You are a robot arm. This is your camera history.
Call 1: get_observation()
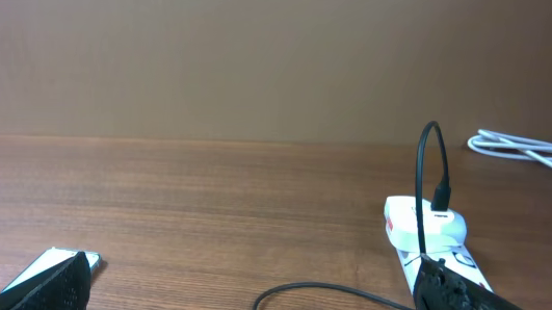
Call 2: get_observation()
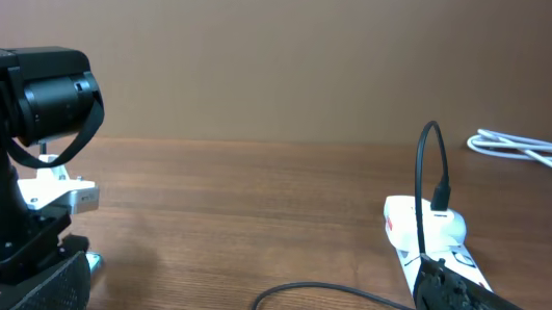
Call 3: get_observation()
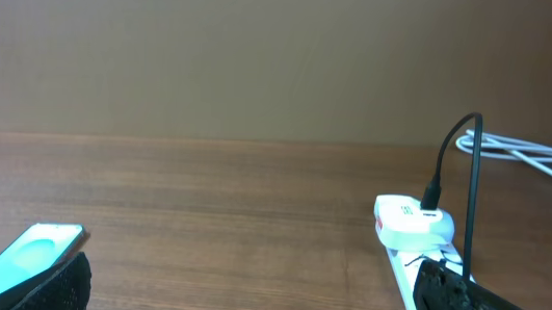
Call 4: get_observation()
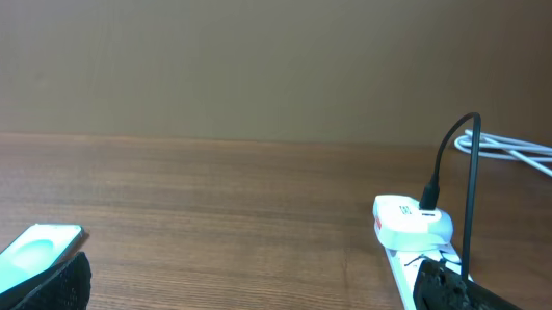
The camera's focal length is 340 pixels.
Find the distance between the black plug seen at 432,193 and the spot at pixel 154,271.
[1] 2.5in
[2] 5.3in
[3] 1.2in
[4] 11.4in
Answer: [4] 11.4in
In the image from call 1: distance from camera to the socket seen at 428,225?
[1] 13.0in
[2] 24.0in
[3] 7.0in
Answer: [1] 13.0in
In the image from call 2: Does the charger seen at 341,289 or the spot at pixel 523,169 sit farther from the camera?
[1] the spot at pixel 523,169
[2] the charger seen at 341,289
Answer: [1] the spot at pixel 523,169
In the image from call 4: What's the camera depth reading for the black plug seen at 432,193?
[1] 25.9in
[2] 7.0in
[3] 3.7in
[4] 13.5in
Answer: [4] 13.5in
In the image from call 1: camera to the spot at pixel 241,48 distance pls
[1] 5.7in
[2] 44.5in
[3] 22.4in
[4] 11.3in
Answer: [3] 22.4in
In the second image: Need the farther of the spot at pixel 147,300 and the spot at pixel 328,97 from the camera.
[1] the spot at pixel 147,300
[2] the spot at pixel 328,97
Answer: [2] the spot at pixel 328,97
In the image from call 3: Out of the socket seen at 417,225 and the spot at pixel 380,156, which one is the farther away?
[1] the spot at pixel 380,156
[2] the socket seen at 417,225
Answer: [1] the spot at pixel 380,156
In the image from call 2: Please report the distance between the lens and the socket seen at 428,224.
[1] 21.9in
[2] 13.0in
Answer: [2] 13.0in
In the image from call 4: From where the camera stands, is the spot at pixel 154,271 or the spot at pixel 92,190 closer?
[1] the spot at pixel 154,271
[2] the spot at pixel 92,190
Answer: [1] the spot at pixel 154,271
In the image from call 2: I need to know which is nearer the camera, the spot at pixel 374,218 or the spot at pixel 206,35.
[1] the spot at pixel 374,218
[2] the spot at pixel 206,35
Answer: [1] the spot at pixel 374,218
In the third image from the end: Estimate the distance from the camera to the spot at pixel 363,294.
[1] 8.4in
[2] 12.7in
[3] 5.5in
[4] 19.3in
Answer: [2] 12.7in
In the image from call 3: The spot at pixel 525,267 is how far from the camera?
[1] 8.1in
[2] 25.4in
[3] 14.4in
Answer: [3] 14.4in
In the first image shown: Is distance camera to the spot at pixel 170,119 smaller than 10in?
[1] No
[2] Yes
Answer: [1] No
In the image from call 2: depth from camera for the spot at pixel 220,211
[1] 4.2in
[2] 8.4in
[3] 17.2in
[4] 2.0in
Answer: [3] 17.2in
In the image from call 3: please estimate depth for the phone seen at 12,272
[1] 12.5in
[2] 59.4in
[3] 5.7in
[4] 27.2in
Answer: [1] 12.5in
